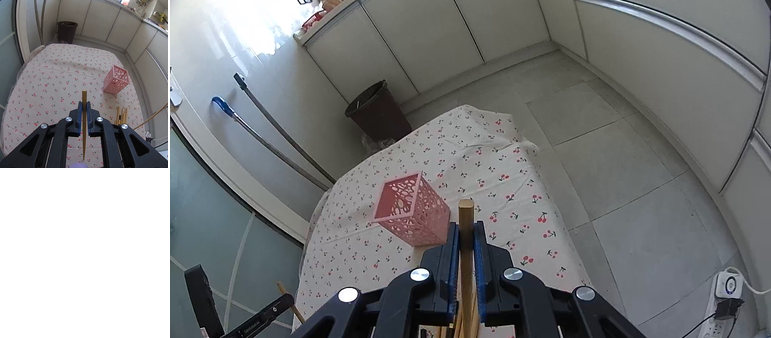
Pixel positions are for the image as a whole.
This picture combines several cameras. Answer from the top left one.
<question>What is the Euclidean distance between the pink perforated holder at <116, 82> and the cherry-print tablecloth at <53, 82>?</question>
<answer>About 23.9 centimetres, straight-line.</answer>
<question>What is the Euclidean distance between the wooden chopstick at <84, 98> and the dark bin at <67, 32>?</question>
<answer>About 90.6 centimetres, straight-line.</answer>
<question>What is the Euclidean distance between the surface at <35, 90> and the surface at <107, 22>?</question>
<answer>About 116.4 centimetres, straight-line.</answer>
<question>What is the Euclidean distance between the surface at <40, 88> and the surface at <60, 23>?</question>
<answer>About 93.0 centimetres, straight-line.</answer>
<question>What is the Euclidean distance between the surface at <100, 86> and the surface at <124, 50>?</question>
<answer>About 122.9 centimetres, straight-line.</answer>
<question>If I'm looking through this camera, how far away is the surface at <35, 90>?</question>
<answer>Close to 26.6 centimetres.</answer>
